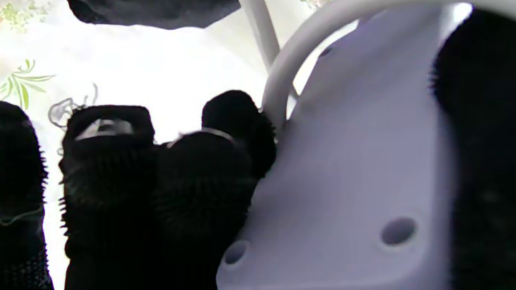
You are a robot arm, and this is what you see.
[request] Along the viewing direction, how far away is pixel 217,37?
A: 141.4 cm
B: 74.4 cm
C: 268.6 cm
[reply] B
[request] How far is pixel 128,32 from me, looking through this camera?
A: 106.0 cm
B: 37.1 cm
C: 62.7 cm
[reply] C
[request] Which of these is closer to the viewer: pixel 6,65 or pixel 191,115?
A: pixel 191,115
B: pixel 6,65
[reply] B
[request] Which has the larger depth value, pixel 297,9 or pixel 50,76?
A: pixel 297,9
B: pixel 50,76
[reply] A
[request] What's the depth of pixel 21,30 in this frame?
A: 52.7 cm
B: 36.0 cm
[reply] A
